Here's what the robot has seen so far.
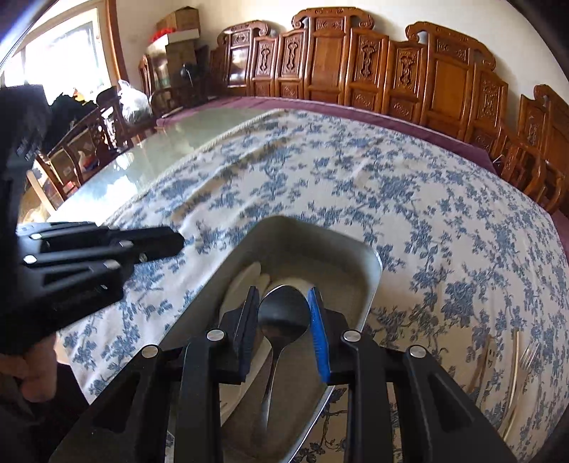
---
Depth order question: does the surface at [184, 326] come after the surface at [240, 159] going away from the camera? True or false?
false
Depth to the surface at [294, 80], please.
about 112.5 cm
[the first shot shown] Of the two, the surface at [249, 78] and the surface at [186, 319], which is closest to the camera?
the surface at [186, 319]
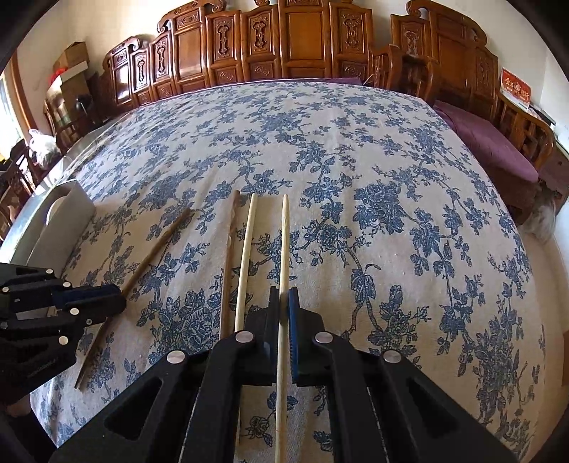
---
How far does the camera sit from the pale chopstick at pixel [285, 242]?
about 15.2 cm
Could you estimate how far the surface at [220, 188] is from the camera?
about 20.9 cm
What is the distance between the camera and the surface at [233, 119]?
about 32.6 cm
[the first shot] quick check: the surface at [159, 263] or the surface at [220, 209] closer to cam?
the surface at [159, 263]
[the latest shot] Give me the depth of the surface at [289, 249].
about 16.0 cm
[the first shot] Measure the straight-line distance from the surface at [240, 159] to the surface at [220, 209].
about 13.9 cm
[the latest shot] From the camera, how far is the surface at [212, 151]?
about 25.9 cm
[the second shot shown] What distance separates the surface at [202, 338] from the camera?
about 12.4 cm
